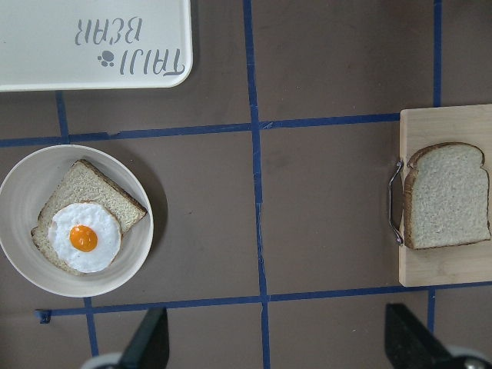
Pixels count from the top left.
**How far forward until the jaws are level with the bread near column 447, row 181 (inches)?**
The bread near column 447, row 181 is 11.7 in ahead.

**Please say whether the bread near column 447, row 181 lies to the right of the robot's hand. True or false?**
true

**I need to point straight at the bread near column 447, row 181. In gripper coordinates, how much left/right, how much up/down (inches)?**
Move 9.4 in to the right and 1.2 in up.

